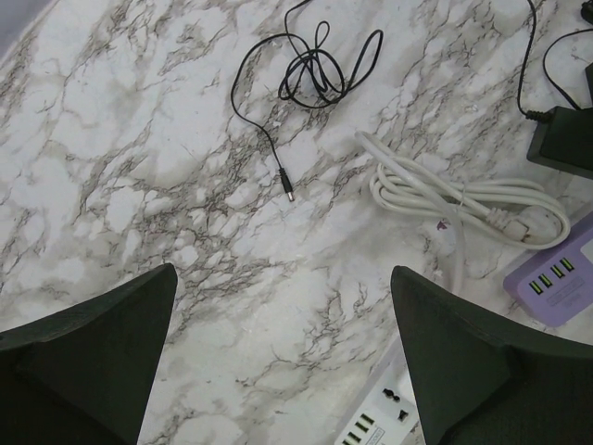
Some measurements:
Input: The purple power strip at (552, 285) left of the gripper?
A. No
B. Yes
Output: A
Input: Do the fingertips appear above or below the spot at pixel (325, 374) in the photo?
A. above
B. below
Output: A
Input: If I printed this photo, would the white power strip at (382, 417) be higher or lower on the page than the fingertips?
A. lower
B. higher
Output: A
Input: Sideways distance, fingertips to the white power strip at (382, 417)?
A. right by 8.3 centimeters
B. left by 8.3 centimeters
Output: A
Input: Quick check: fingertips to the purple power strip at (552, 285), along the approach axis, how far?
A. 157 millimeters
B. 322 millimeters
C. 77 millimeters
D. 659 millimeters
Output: C
